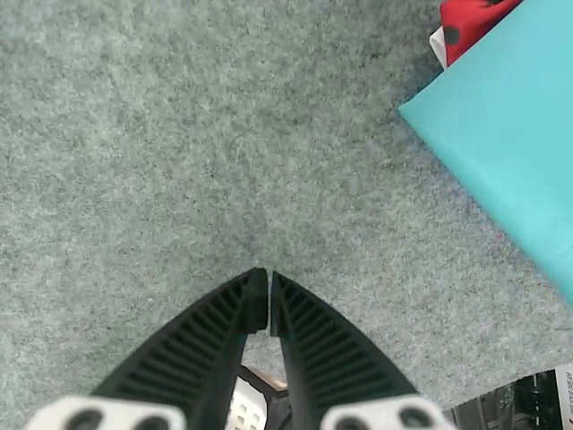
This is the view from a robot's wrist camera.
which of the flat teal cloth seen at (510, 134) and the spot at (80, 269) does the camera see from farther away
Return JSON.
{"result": "spot at (80, 269)"}
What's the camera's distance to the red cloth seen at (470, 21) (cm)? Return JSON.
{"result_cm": 19.2}
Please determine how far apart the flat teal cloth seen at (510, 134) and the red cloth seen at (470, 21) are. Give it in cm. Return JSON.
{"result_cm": 5.7}
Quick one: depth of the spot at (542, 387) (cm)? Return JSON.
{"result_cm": 119.9}
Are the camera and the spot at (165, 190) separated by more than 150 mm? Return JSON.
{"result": true}
